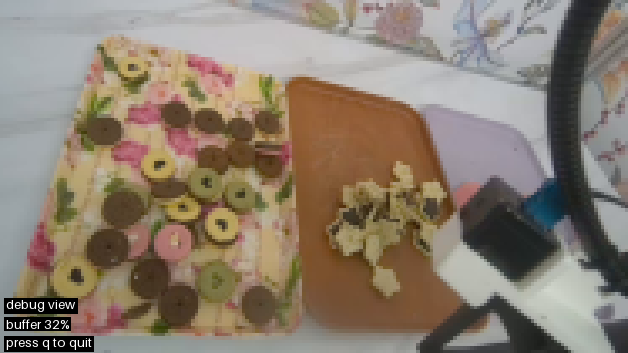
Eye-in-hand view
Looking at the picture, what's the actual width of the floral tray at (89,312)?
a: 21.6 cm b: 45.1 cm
a: 21.6 cm
